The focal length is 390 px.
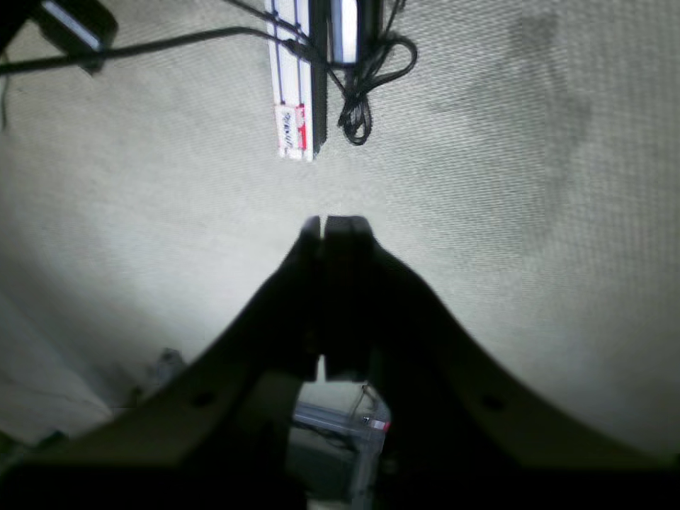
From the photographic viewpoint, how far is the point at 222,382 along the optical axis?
0.061 m

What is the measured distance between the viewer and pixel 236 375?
6.3 cm

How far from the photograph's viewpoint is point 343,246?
94mm

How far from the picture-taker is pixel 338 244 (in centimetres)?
9.5
